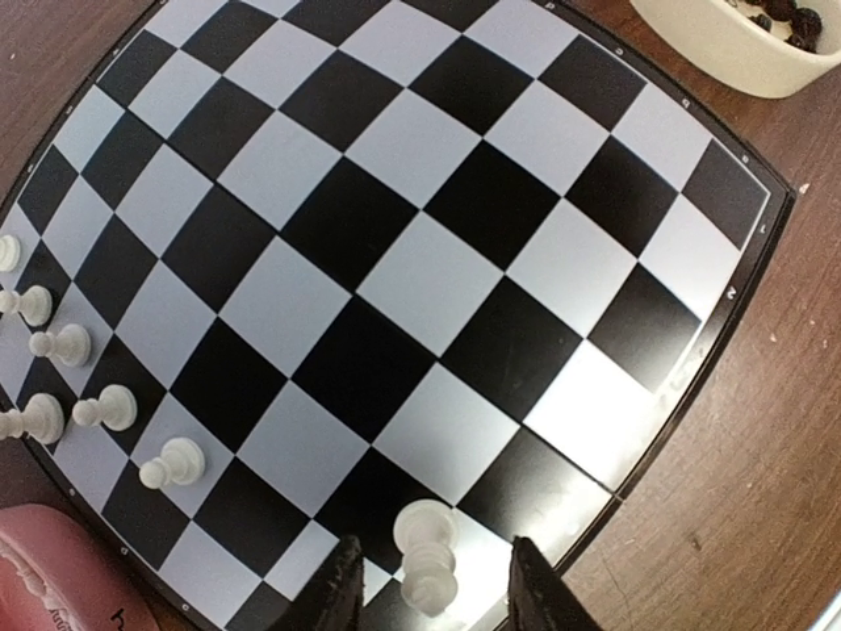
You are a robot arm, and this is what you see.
the cream bowl separation from fingertips (inches) = 8.4
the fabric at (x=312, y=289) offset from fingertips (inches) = Not in this picture
